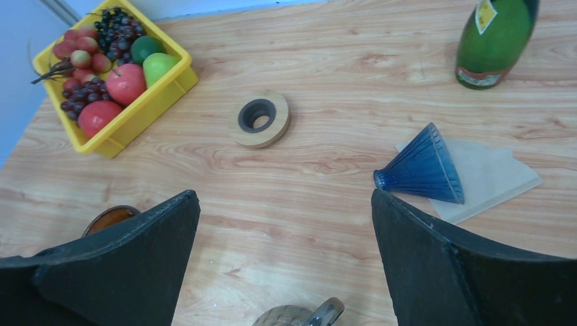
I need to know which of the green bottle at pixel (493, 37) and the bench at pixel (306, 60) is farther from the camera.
The bench

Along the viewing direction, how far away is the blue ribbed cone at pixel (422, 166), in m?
0.307 m

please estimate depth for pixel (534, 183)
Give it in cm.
32.1 cm

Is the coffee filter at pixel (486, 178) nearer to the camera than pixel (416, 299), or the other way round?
Pixel (416, 299)

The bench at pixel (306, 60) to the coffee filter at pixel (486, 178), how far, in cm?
32.0 cm

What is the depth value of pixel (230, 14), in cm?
61.6 cm

